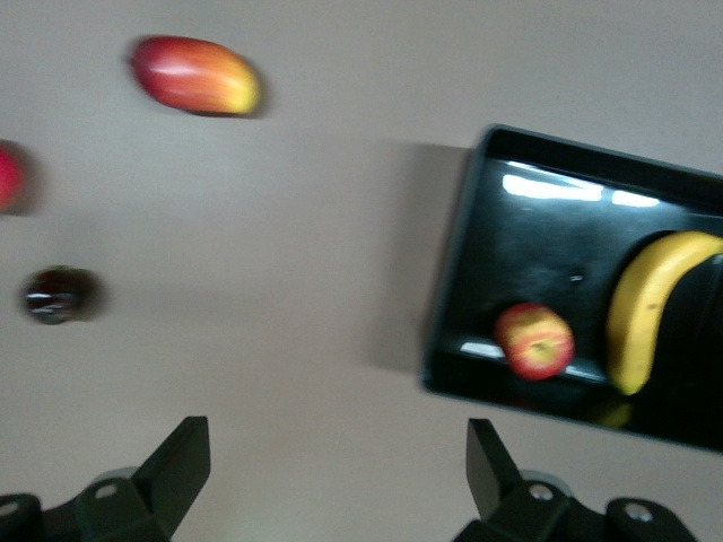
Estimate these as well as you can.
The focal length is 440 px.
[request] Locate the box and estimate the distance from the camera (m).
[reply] (542, 243), 0.471 metres
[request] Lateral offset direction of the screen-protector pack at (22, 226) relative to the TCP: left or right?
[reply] Not in view
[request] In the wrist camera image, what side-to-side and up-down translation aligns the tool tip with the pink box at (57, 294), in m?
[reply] No pink box visible
